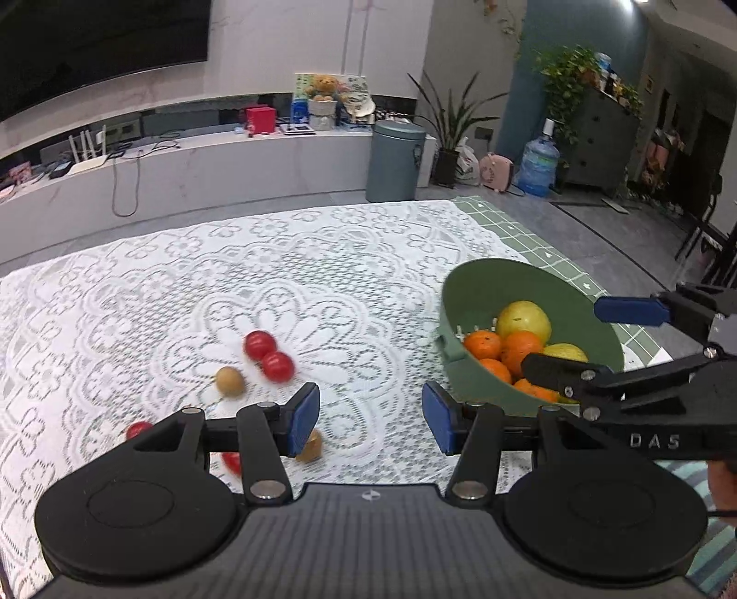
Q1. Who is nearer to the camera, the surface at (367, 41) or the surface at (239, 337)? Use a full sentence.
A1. Comparing the surface at (367, 41) with the surface at (239, 337), the nearer to the camera is the surface at (239, 337).

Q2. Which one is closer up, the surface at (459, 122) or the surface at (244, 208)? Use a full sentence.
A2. The nearer to the camera, of the surface at (459, 122) and the surface at (244, 208), is the surface at (244, 208).

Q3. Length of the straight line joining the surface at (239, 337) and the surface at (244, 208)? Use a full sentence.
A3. The actual distance between the surface at (239, 337) and the surface at (244, 208) is close to 4.3 ft.

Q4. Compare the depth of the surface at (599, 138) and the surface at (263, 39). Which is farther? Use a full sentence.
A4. Of the surface at (599, 138) and the surface at (263, 39), the one with the larger depth is the surface at (599, 138).

